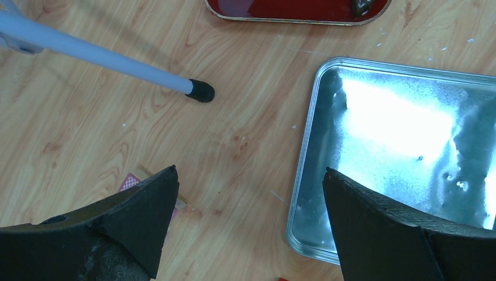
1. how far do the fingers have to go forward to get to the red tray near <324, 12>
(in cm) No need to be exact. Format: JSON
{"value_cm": 16}
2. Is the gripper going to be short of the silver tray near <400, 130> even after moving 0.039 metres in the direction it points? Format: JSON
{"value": true}
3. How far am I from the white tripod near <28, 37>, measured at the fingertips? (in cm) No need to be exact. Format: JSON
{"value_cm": 15}
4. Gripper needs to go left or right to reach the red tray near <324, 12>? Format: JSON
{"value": "right"}
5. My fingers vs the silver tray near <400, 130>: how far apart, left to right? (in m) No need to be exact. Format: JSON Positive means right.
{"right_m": 0.14}
